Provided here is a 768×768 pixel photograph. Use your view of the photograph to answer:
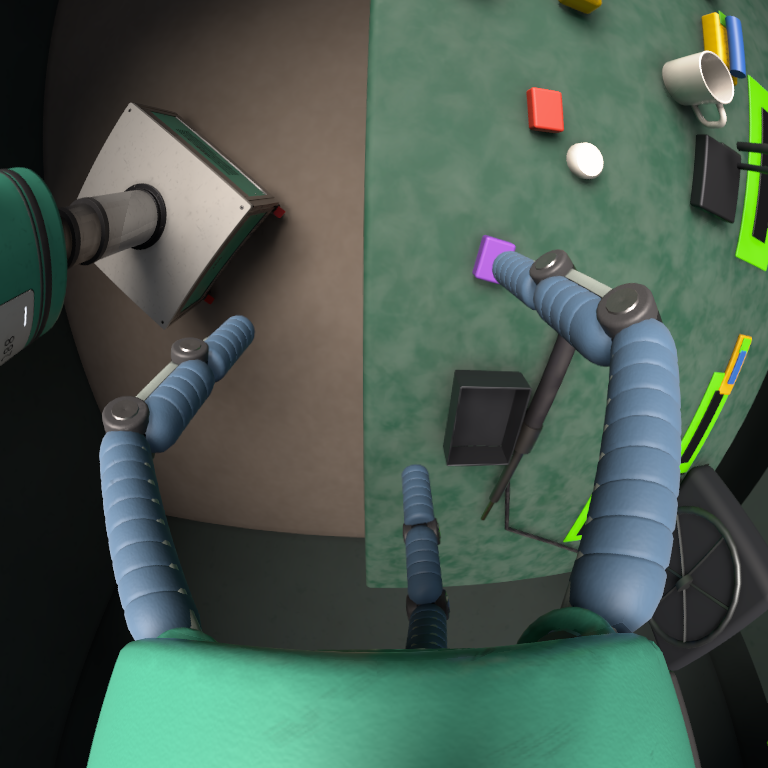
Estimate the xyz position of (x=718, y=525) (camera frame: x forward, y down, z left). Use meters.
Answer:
(0.478, 0.310, -0.733)

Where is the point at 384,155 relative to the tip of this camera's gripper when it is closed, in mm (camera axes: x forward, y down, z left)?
(179, -253, 1)

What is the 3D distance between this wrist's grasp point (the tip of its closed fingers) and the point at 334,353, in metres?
1.198

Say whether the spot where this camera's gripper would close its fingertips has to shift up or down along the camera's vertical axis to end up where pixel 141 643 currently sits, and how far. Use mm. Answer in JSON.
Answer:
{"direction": "down", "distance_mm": 39}

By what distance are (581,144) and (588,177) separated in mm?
43

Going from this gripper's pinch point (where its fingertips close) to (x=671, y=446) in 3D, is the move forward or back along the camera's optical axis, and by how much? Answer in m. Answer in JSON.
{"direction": "back", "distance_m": 0.124}

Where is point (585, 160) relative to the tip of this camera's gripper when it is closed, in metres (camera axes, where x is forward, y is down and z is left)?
(0.150, -0.262, -0.242)

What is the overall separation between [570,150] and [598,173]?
4.5cm

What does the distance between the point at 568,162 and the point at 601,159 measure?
0.146ft

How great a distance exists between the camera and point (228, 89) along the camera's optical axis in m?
0.814

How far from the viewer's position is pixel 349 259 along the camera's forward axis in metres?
1.157

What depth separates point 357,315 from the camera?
126.4 centimetres

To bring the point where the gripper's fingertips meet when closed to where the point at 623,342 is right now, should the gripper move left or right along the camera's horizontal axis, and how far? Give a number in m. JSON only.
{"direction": "right", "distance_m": 0.048}

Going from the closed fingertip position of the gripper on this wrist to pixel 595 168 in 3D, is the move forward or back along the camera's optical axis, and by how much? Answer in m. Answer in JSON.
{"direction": "forward", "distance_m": 0.154}

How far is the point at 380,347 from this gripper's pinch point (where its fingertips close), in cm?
31.0

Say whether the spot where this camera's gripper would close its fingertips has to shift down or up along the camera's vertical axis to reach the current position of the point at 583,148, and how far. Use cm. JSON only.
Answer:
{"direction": "up", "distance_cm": 27.4}

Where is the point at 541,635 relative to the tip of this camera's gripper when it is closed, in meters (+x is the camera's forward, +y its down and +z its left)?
(-0.131, 0.042, -0.020)

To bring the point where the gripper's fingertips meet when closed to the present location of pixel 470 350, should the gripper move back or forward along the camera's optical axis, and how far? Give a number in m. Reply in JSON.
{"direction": "forward", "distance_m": 0.309}

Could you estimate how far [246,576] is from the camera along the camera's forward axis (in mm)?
1667

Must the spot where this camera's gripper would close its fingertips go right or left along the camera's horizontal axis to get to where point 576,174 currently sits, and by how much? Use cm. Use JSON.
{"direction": "right", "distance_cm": 23.7}
